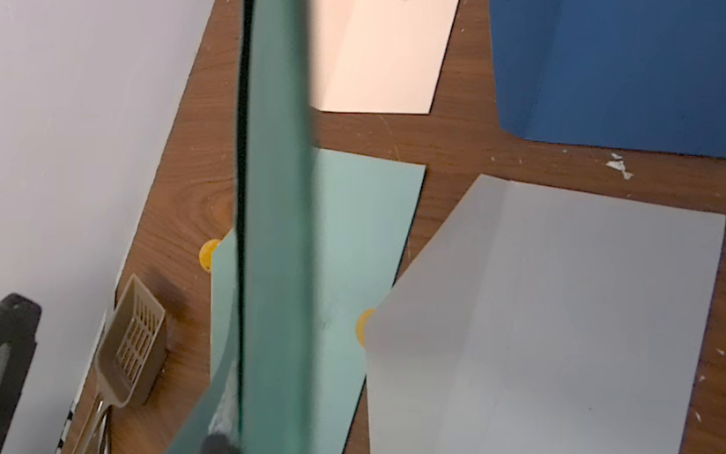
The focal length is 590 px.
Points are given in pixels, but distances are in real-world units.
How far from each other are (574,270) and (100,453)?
1.564 ft

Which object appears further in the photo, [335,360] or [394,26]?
[394,26]

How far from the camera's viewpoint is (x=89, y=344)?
2.301 ft

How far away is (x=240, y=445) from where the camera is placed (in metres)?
0.096

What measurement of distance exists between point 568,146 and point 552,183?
0.024 metres

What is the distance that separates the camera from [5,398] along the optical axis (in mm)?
201

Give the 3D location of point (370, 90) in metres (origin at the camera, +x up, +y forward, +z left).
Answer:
(0.112, 0.519, -0.005)

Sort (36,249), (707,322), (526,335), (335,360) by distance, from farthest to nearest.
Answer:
(36,249) > (335,360) > (526,335) > (707,322)

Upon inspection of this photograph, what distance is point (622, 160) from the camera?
396 millimetres

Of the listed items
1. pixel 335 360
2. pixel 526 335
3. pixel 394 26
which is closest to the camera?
pixel 526 335

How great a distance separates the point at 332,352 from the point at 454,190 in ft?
0.470

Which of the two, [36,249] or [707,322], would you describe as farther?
[36,249]

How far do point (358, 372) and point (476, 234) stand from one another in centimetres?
12.4

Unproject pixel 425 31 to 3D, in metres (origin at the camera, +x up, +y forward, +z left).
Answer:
(0.154, 0.502, -0.049)

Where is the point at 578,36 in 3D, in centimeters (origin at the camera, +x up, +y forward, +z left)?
(12.1, 42.5, -13.8)

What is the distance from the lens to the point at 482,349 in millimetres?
411

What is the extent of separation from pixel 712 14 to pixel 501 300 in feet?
0.645

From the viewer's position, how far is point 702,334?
1.158 feet

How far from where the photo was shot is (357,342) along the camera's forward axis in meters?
0.461

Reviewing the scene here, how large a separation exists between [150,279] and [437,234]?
354mm

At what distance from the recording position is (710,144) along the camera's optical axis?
371mm

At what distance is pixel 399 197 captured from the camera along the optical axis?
47.6cm
